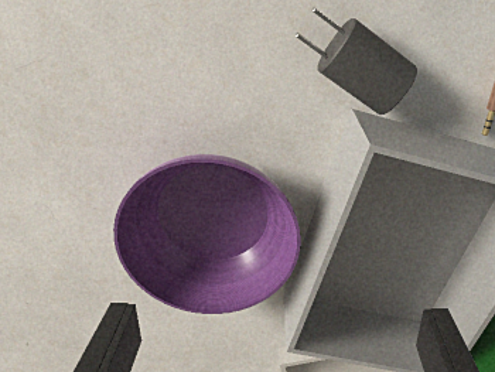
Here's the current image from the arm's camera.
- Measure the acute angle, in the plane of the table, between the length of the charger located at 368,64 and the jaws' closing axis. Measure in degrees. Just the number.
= 34
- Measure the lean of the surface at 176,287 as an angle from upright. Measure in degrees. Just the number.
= 21
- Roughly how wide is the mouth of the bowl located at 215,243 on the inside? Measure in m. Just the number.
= 0.092
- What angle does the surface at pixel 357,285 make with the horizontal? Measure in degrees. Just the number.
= 0
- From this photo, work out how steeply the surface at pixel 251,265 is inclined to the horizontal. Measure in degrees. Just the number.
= 54
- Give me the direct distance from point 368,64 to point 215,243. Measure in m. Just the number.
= 0.134
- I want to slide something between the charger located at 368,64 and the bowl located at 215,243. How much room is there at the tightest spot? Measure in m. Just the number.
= 0.054
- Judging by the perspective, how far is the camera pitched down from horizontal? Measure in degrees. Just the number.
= 63
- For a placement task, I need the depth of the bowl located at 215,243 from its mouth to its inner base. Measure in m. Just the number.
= 0.030
